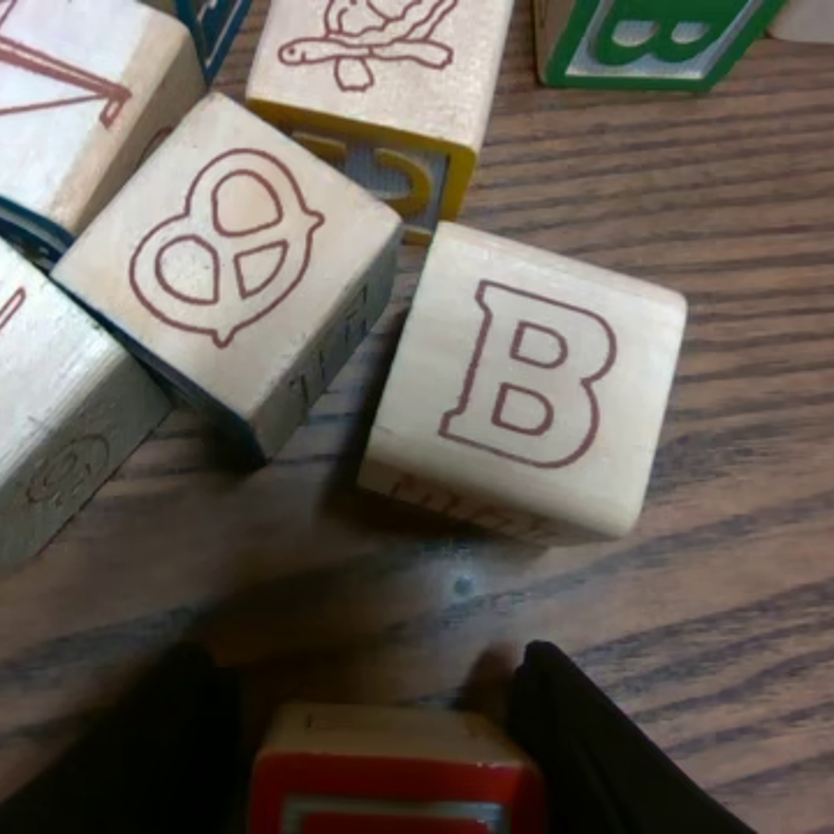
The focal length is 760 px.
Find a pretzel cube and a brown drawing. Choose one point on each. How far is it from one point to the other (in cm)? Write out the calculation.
Pretzel cube: at (230, 267), depth ≈ 8.5 cm
Brown drawing: at (348, 45), depth ≈ 9.2 cm
Gap in the image plane ≈ 3.2 cm
Depth gap = 9.2 - 8.5 = 0.7 cm
Total distance = √(gap in the image plane² + depth gap²) = √(3.2² + 0.7²) = 3.3 cm
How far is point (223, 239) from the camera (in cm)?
8.6
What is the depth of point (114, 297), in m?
0.084
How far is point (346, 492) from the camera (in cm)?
11.0
